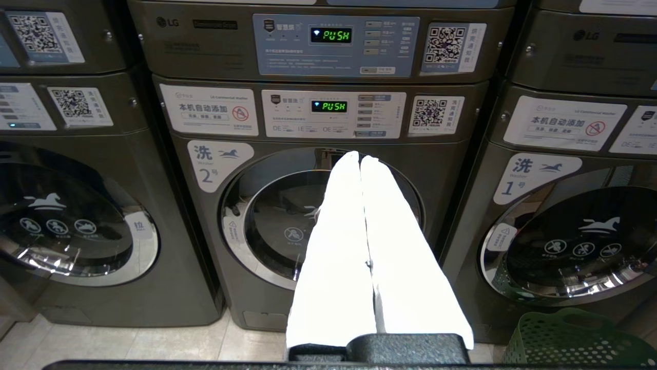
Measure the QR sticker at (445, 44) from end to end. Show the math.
Real size: about 6.0 cm
Endpoints: (444, 63), (446, 27)
Size in pixels = sqrt((446 - 444)^2 + (63 - 27)^2) = 36 px
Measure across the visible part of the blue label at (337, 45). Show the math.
Real size: about 27.9 cm
Endpoints: (256, 44), (414, 47)
Size in pixels = sqrt((414 - 256)^2 + (47 - 44)^2) = 158 px
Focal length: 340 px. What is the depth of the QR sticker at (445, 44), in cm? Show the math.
Distance from the camera = focal length * real size / size in pixels = 340 * 6.0 / 36 = 56.7 cm
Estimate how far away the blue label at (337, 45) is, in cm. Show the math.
Distance from the camera = focal length * real size / size in pixels = 340 * 27.9 / 158 = 60.0 cm
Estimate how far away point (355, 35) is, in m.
0.58
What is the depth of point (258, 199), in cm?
85.4
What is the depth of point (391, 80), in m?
0.63
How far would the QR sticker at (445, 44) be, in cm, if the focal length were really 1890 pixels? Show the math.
Distance from the camera = focal length * real size / size in pixels = 1890 * 6.0 / 36 = 315.0 cm
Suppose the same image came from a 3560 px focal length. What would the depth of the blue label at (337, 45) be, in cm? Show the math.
Distance from the camera = focal length * real size / size in pixels = 3560 * 27.9 / 158 = 628.6 cm
